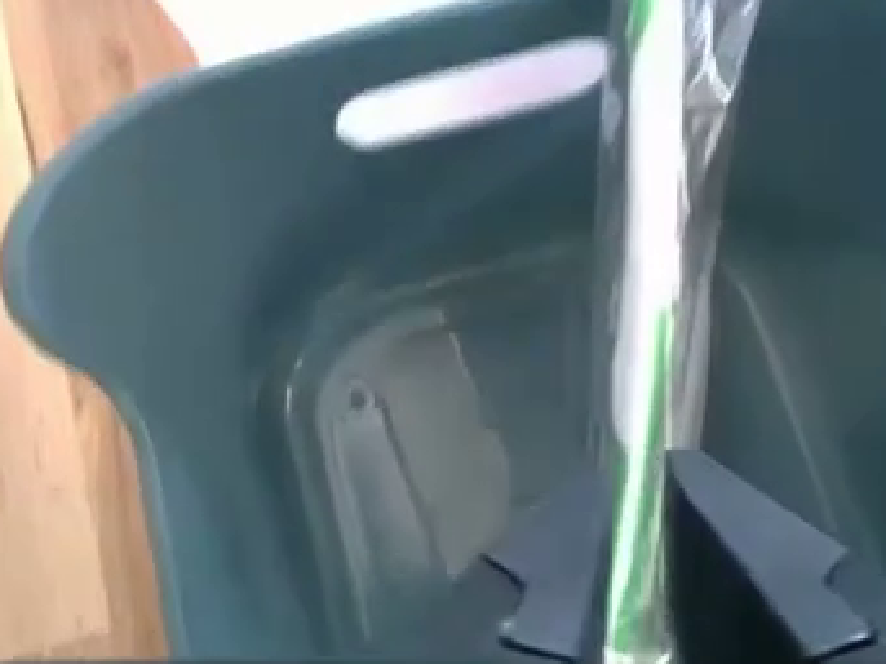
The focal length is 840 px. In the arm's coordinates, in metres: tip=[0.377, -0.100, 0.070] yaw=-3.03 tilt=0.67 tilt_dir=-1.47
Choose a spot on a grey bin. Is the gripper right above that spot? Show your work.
Grey bin: pixel (319, 412)
Where the gripper would land: (616, 525)
Offset right in the picture ≈ -0.064 m
Offset up in the picture ≈ 0.023 m
Picture right, in the arm's axes = (cos(yaw), sin(yaw)) = (cos(-3.03), sin(-3.03)) = (-0.994, -0.111)
Picture up, in the arm's axes = (-sin(yaw), cos(yaw)) = (0.111, -0.994)
Move = offset right · picture right + offset up · picture up = -0.064 · (-0.994, -0.111) + 0.023 · (0.111, -0.994) = (0.066, -0.016) m
Goal = tip + move = (0.377, -0.100) + (0.066, -0.016) = (0.443, -0.116) m
Distance to move = √(0.066² + (-0.016)²) = 0.068 m
Lined up (within 0.02 m)? 0.068 ≥ 0.02, so no
